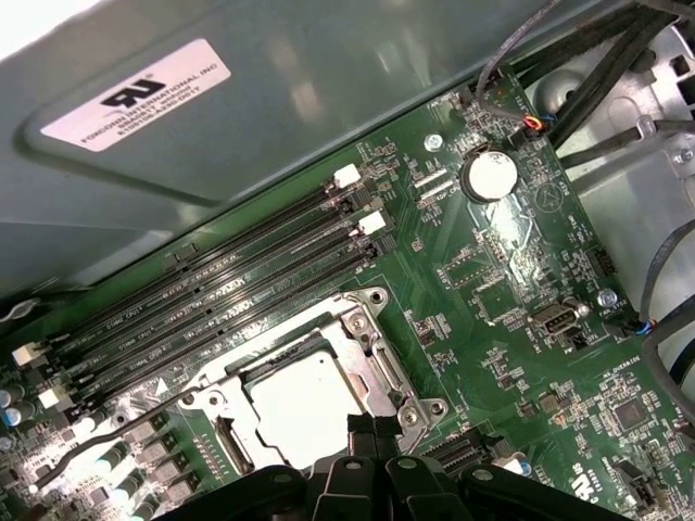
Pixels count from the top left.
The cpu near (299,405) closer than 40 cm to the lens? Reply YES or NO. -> YES
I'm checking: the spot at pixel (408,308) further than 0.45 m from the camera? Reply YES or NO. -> NO
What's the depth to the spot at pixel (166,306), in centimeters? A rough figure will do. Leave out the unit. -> 18
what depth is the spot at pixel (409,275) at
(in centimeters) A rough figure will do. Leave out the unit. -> 18
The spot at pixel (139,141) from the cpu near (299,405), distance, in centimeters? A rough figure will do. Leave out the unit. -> 13
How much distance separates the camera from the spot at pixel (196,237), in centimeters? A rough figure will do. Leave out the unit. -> 18
